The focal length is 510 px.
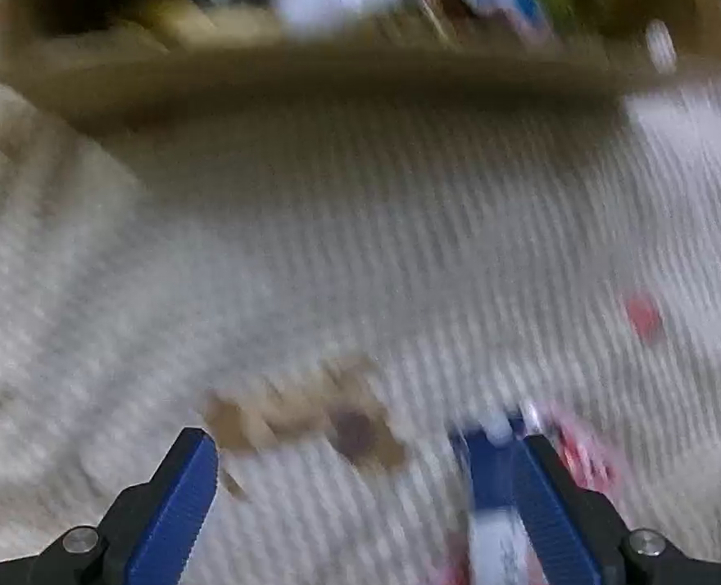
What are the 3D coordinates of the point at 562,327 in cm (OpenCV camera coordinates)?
(8.4, 1.4, 19.9)

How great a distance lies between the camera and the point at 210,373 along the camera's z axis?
0.17m

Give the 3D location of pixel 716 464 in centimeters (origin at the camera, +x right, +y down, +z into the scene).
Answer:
(17.3, 8.2, 19.0)

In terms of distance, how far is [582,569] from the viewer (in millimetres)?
67

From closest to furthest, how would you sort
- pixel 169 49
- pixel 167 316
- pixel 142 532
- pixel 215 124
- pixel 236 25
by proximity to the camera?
pixel 142 532, pixel 169 49, pixel 236 25, pixel 167 316, pixel 215 124

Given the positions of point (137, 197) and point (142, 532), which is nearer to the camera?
point (142, 532)

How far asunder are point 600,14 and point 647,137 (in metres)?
0.07

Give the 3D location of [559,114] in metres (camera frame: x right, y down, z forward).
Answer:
(0.097, -0.088, 0.222)

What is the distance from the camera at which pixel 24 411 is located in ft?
0.49

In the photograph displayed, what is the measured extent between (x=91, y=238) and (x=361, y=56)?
118 mm

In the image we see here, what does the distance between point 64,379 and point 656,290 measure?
0.25 m

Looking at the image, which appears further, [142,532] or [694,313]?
[694,313]

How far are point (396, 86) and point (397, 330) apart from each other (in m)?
0.10

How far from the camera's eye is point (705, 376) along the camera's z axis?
201 millimetres

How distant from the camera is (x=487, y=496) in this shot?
0.16 meters

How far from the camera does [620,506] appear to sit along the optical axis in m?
0.18

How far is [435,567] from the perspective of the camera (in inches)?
6.39

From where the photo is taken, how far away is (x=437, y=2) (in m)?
0.17

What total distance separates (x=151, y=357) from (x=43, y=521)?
7.8 centimetres

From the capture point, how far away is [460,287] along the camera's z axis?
0.19m

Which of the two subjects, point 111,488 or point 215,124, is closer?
point 111,488

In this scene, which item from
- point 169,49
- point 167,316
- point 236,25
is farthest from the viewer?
point 167,316

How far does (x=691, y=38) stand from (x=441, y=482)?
225mm
